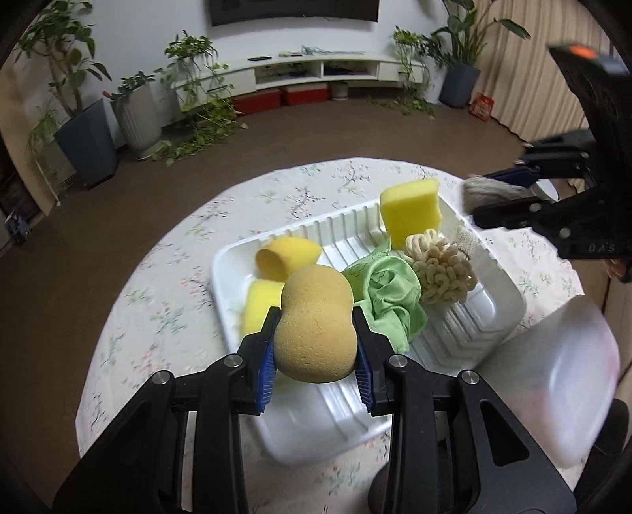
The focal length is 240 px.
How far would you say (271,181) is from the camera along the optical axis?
0.31m

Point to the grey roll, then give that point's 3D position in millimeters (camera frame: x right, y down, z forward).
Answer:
(490, 194), at (124, -41, 135)

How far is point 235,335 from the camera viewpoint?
0.545 ft

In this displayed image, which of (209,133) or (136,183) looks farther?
(209,133)

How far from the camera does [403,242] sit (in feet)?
0.76

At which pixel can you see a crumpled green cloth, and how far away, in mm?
(389, 301), 144 mm

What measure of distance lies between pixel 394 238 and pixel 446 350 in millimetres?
120

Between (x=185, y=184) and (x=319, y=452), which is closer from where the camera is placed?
(x=319, y=452)

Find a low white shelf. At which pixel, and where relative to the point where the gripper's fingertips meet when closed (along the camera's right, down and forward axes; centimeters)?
[316,71], offset (2.0, -133.4, 127.1)

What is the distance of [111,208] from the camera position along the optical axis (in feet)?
3.21

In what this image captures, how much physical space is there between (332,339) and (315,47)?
2.06 metres

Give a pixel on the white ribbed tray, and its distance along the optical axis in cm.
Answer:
[502, 312], 19.7 cm

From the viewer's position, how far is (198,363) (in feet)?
0.58

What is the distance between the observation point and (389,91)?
187.1cm

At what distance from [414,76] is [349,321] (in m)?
2.28

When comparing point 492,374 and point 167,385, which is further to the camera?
point 492,374

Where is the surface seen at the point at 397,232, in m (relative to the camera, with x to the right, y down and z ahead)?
(0.081, -0.020, 0.226)

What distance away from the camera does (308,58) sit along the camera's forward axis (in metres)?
1.26

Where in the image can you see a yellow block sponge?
[411, 212]

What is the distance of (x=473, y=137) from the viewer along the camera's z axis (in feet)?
4.92

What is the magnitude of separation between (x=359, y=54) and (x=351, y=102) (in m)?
0.43

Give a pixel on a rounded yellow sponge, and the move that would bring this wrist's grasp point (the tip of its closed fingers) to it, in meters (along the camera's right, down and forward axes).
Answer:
(286, 257), offset (-0.022, -0.031, 0.070)

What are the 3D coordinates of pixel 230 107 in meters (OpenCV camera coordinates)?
(-0.511, -0.897, 1.250)
